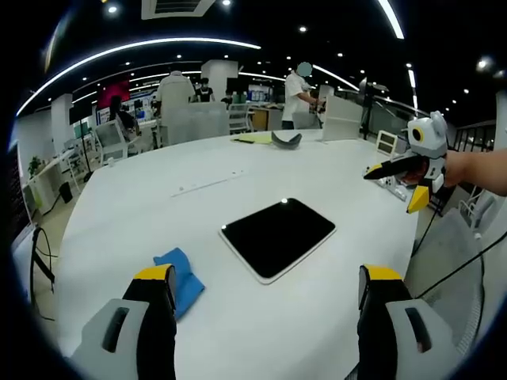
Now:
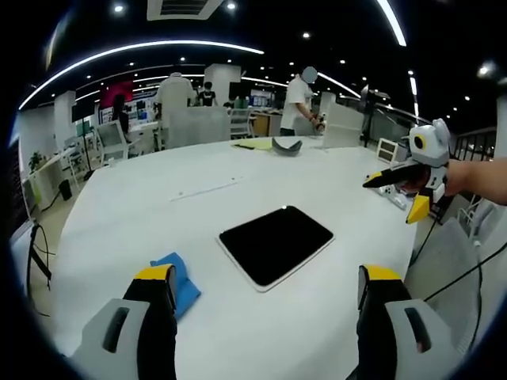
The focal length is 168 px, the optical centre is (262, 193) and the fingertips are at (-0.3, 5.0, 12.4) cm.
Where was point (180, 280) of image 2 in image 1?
[183, 275]
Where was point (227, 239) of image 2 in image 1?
[230, 233]
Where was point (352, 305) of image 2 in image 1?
[352, 302]
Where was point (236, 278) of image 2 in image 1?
[239, 271]
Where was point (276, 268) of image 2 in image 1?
[280, 260]
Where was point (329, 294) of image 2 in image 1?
[332, 285]
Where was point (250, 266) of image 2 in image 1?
[254, 258]
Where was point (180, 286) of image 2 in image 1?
[183, 281]
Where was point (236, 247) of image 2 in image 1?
[239, 240]
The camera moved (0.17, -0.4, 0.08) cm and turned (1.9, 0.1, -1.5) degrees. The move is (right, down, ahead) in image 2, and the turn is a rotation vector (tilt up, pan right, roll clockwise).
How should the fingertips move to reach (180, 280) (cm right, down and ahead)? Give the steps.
In image 1: (183, 275)
Lens distortion: too large to triangulate
Depth ≈ 22.8 cm
Right of the camera ≈ -13.9 cm
Down from the camera ≈ 14.5 cm
Offset = (right, down, depth) - fingertips = (-13.9, 14.5, 22.8) - (-0.3, 5.0, 12.4) = (-13.6, 9.5, 10.4) cm
Between the fingers? no
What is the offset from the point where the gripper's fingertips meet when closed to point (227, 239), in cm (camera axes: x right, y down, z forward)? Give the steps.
In image 1: (230, 233)
Lens distortion: small
Without the rotation = (230, 233) rotated by (-1.9, -0.1, 1.5) degrees = (228, 238)
Parallax in x = 228 - 227 = 1 px, too small to triangulate
Depth ≈ 34.0 cm
Right of the camera ≈ -7.5 cm
Down from the camera ≈ 9.6 cm
Offset = (right, down, depth) - fingertips = (-7.5, 9.6, 34.0) - (-0.3, 5.0, 12.4) = (-7.2, 4.6, 21.6) cm
Between the fingers? no
